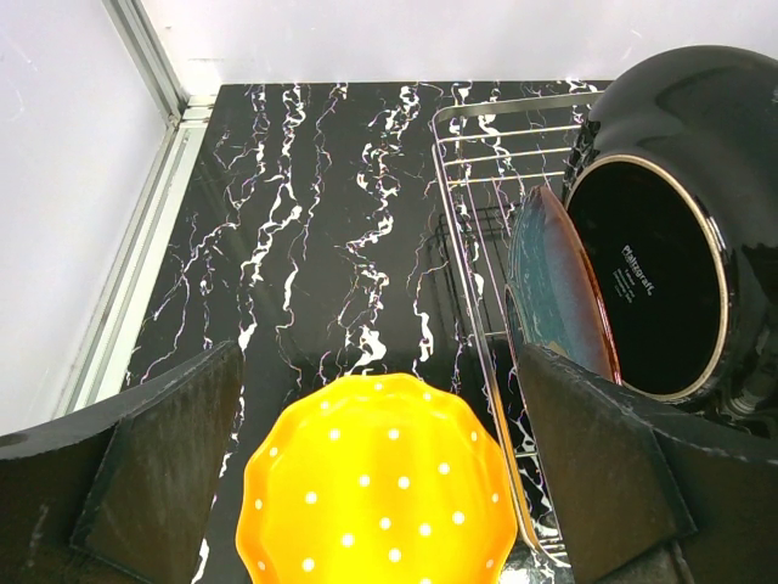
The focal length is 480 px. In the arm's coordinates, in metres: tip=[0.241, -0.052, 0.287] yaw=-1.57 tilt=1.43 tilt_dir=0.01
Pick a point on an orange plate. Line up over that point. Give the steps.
Orange plate: at (377, 479)
Where the gripper would land: (397, 493)
Offset right in the picture ≈ -0.015 m
Offset up in the picture ≈ 0.010 m
Picture right, in the arm's axes = (cos(yaw), sin(yaw)) = (cos(-1.57), sin(-1.57)) = (0.001, -1.000)
Picture up, in the arm's axes = (-sin(yaw), cos(yaw)) = (1.000, 0.001)
Move = offset right × picture right + offset up × picture up = -0.015 × (0.001, -1.000) + 0.010 × (1.000, 0.001) = (0.010, 0.015) m
Target = tip + move = (0.241, -0.052) + (0.010, 0.015) = (0.251, -0.037) m
Length of the move = √(0.010² + 0.015²) = 0.018 m
Lined up already (within 0.02 m)? 0.018 < 0.02, so yes
